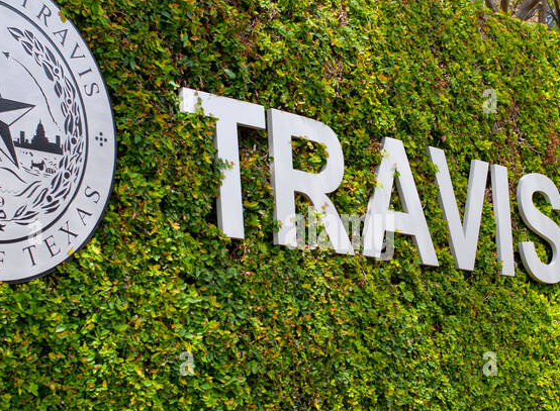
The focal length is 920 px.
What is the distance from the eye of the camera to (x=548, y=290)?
770 centimetres

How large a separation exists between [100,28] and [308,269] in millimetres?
1958

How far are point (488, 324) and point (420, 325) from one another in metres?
0.78

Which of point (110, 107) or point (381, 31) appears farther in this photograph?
point (381, 31)

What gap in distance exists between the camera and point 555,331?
7.59 meters

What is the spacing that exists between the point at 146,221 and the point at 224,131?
0.83 metres

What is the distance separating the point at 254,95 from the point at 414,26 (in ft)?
6.26

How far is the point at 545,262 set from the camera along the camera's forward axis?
7793mm

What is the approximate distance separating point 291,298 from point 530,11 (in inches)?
266

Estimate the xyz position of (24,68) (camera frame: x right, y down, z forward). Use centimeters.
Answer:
(-133, -71, 503)

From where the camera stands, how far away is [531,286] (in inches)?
298

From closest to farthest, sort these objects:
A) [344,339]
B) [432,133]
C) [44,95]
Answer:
[44,95] < [344,339] < [432,133]

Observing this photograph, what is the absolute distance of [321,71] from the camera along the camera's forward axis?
658 cm

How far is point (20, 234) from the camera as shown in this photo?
15.9ft

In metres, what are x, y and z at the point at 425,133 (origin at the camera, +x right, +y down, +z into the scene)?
(1.13, -0.55, 7.16)

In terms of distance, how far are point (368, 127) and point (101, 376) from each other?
2844 millimetres

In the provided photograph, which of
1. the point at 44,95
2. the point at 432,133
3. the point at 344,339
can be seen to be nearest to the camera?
the point at 44,95

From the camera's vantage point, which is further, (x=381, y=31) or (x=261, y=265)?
(x=381, y=31)

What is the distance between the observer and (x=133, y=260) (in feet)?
17.2

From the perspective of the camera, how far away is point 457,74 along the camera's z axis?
7637 mm

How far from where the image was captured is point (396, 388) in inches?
249

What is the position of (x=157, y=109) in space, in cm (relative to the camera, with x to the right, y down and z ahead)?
(-71, -56, 555)
